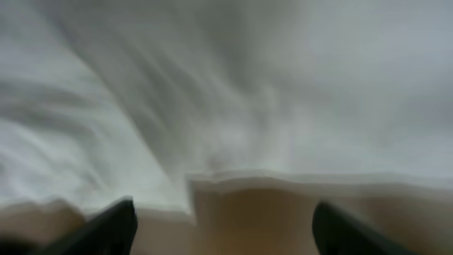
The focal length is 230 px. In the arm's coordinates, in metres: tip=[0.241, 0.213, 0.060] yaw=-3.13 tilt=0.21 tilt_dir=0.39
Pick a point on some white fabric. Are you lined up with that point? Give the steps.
White fabric: pixel (294, 88)
Where the gripper would land: (245, 127)
Offset right in the image ≈ 0.028 m
Offset up in the image ≈ 0.030 m
Image right, in the arm's axes = (cos(yaw), sin(yaw)) = (cos(-3.13), sin(-3.13)) = (-1.000, -0.012)
Image up, in the arm's axes = (-sin(yaw), cos(yaw)) = (0.012, -1.000)
Move = offset right * image right + offset up * image up = 0.028 * (-1.000, -0.012) + 0.030 * (0.012, -1.000) = (-0.028, -0.030) m
New position = tip + move = (0.241, 0.213) + (-0.028, -0.030) = (0.213, 0.183) m
Distance to move = sqrt((-0.028)^2 + (-0.030)^2) = 0.041 m
Lined up (within 0.02 m)? 0.041 >= 0.02, so no
